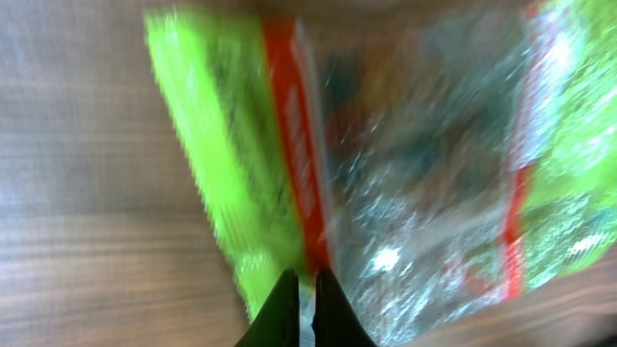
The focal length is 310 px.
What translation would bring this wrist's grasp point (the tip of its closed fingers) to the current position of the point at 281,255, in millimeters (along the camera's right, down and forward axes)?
(-9, -5, 15)

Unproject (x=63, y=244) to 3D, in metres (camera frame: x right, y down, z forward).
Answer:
(-0.069, 0.020, 0.087)

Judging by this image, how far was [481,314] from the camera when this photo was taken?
8.32 inches

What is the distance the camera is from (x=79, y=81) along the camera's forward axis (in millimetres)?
72

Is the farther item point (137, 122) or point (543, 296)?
point (543, 296)

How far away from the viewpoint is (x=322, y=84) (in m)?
0.092

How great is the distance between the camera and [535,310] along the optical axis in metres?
0.248

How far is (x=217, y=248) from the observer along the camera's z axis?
0.107m

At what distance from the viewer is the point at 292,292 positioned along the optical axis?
7.7 cm

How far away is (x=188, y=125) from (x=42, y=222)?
4.6 cm

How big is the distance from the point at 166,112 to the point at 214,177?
23 mm

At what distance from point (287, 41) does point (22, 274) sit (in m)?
0.098

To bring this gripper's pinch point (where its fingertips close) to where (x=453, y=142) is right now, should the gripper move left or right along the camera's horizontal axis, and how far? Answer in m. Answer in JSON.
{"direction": "right", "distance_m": 0.055}

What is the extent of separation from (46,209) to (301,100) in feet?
0.244

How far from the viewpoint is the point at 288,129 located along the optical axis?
94 mm

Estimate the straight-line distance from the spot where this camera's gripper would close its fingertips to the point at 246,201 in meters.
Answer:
0.032

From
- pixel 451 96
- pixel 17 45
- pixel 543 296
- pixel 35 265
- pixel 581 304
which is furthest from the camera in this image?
pixel 581 304

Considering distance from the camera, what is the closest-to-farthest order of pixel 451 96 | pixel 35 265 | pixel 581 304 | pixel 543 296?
pixel 35 265 < pixel 451 96 < pixel 543 296 < pixel 581 304

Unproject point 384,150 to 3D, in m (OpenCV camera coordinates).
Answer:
(0.026, -0.008, 0.108)

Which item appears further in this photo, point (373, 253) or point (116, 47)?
point (373, 253)

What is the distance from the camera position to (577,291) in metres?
0.263

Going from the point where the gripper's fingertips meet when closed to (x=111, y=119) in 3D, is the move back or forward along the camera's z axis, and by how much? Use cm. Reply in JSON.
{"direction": "back", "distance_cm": 1.8}

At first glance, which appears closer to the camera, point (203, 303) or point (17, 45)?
point (17, 45)

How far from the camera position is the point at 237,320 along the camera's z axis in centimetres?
12.7

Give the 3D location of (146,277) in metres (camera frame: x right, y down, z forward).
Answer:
(-0.053, 0.034, 0.102)

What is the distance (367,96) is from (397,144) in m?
0.021
